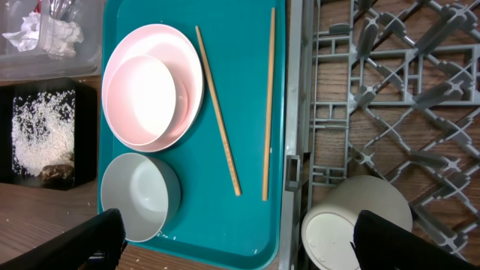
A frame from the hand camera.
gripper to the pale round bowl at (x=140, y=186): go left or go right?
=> left
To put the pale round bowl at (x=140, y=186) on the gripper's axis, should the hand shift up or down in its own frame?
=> down
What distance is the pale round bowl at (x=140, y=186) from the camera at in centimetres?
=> 37.8
